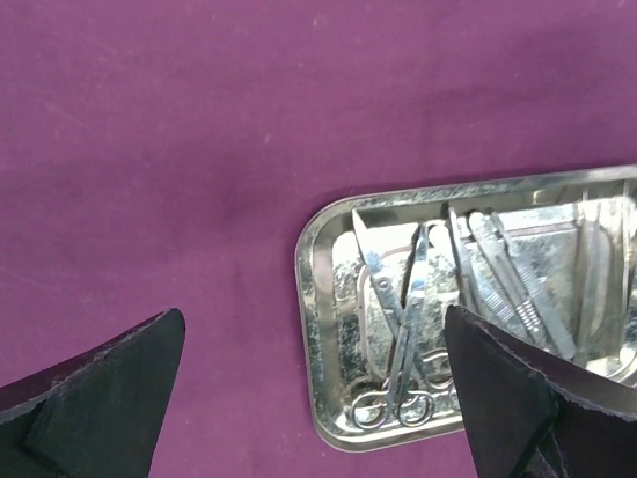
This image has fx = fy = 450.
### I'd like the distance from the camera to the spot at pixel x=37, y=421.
Around 7.6 cm.

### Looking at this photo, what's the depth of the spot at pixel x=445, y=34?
Around 23.1 cm.

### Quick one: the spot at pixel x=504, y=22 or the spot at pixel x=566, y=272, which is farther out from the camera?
The spot at pixel x=566, y=272.

